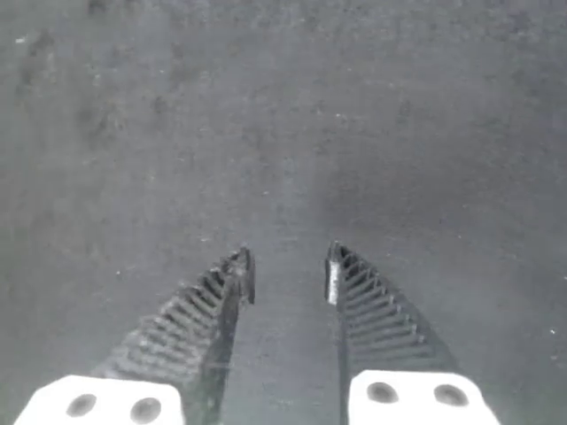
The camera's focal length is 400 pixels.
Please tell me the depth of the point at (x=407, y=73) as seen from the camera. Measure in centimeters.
14.6 centimeters

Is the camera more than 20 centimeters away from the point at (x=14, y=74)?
No

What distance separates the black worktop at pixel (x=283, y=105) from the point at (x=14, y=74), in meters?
0.101 meters

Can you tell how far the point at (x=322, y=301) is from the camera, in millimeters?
162 millimeters

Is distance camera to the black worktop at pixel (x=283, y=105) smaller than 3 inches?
No

